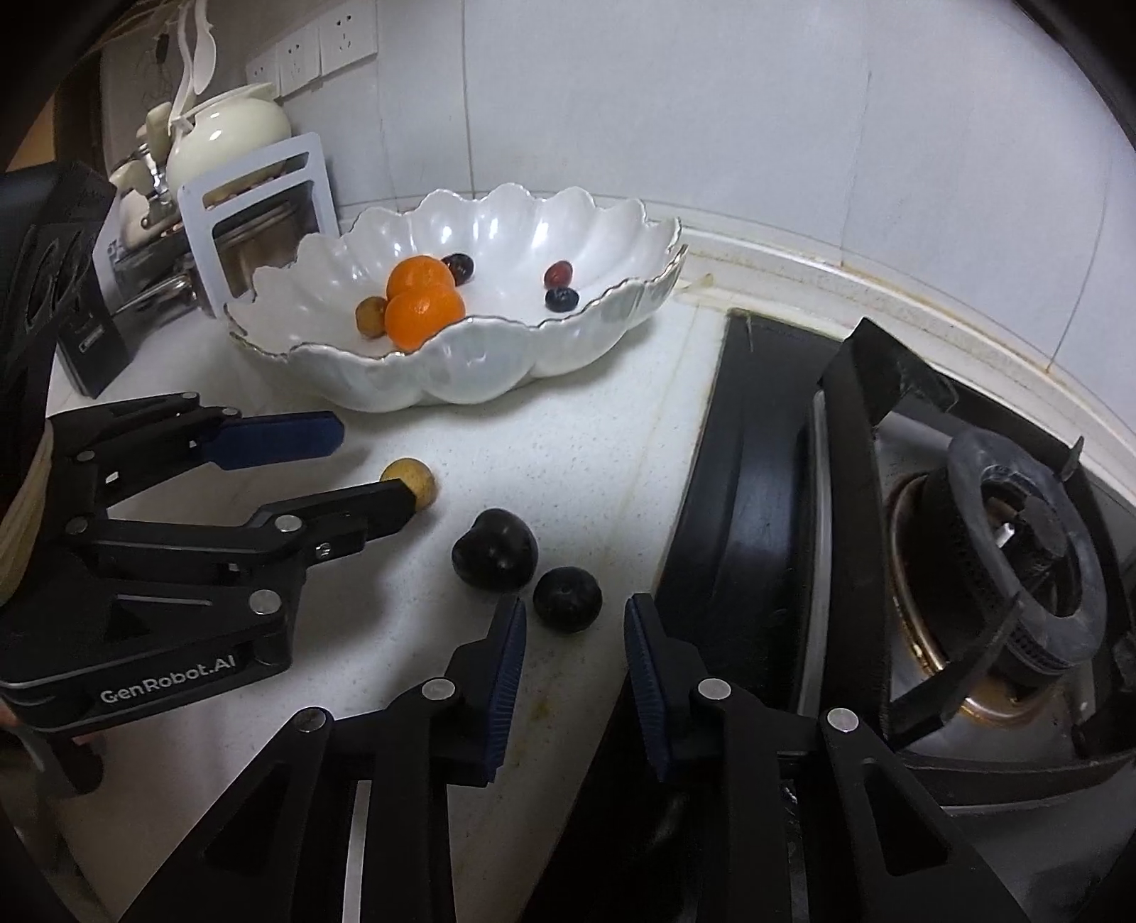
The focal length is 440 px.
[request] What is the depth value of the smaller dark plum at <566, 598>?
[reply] Somewhere near 13.7 centimeters.
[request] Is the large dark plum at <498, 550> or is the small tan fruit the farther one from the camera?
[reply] Looks like the small tan fruit.
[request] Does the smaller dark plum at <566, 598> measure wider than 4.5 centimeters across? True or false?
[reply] false
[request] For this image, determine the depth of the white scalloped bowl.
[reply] About 15.7 centimeters.
